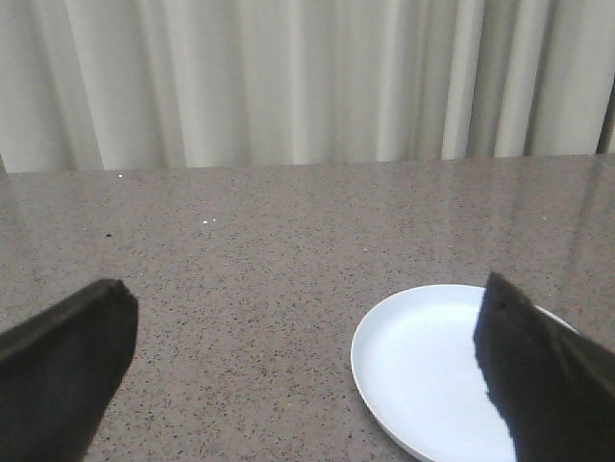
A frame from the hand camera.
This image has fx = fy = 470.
- Which is the closer of the two, the plate seen at (428, 370) or pixel (473, 283)?
= plate seen at (428, 370)
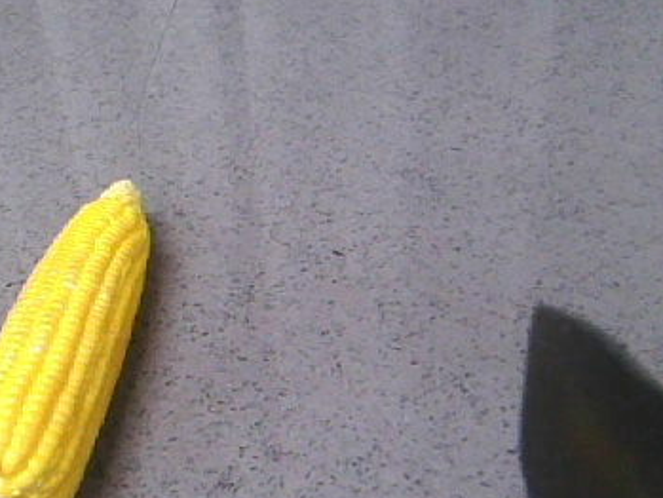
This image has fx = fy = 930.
- Which is the closer of the two, pixel (449, 137) or the corn seen at (56, 356)?
= corn seen at (56, 356)
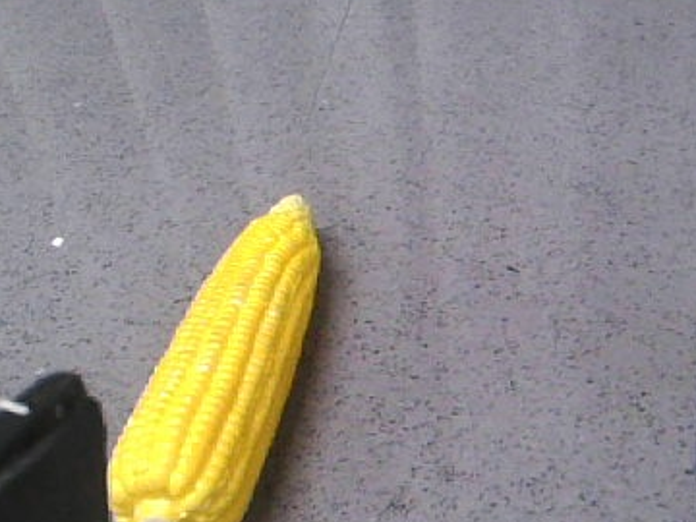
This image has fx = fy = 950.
- Which is the closer of the two, pixel (482, 178) or the corn seen at (227, 379)?
= corn seen at (227, 379)
